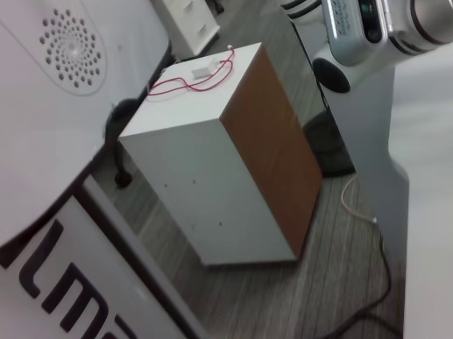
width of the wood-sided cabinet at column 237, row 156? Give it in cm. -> 44.1 cm
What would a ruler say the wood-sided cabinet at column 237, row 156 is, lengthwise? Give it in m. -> 0.627 m
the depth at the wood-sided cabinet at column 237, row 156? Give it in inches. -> 47.2 in
